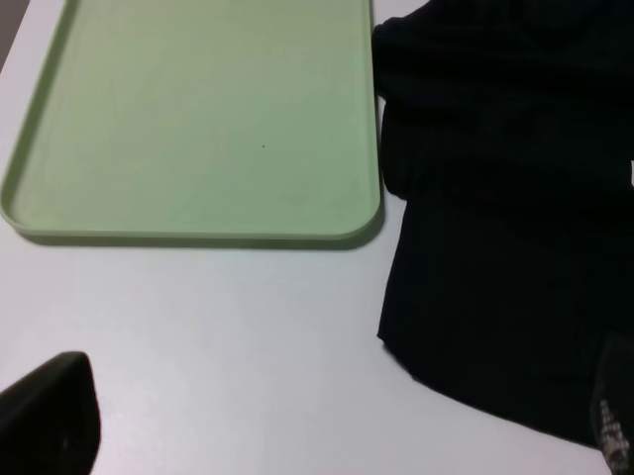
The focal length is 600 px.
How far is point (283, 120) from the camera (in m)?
0.451
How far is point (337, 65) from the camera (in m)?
0.483
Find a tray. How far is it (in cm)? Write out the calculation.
Pixel: (199, 129)
Opposite edges: (23, 124), (376, 124)
Span in the image = 376 - 23 = 353 px
Physical span: about 25.6 cm
Depth = focal length * physical span / span in the image = 600 * 25.6 / 353 = 43.5 cm
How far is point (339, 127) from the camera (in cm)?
44.9
